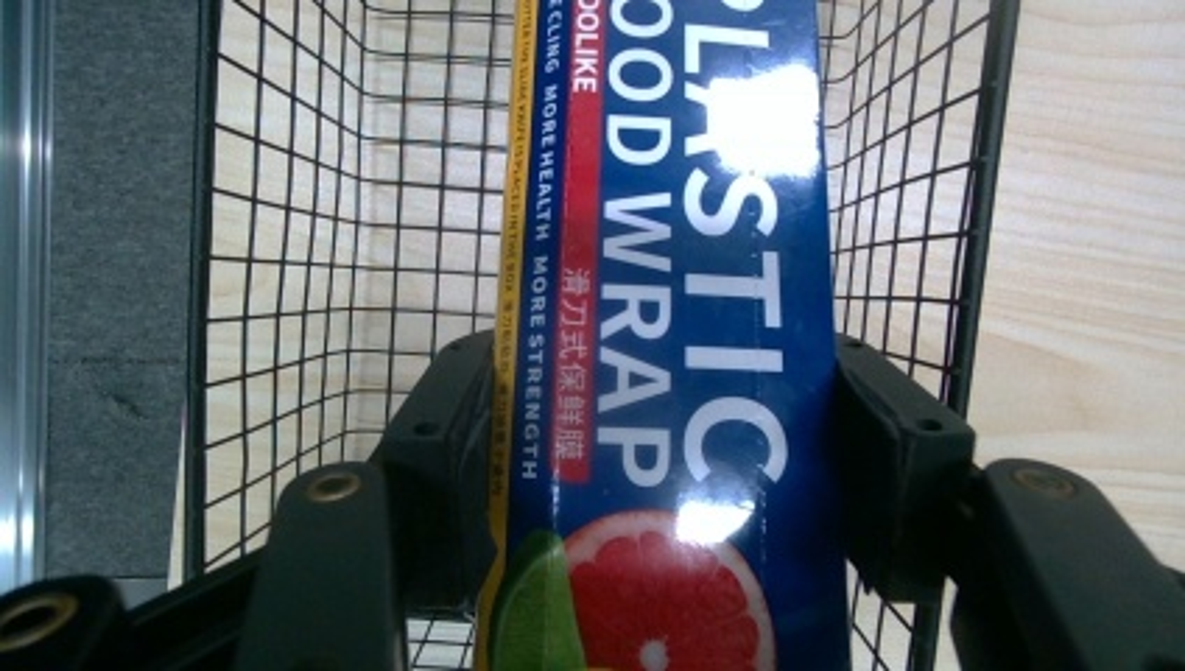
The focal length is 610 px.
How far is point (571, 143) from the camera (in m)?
0.086
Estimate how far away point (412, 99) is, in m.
0.186
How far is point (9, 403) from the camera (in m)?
0.792
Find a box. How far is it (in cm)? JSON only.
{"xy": [669, 568], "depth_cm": 7.6}
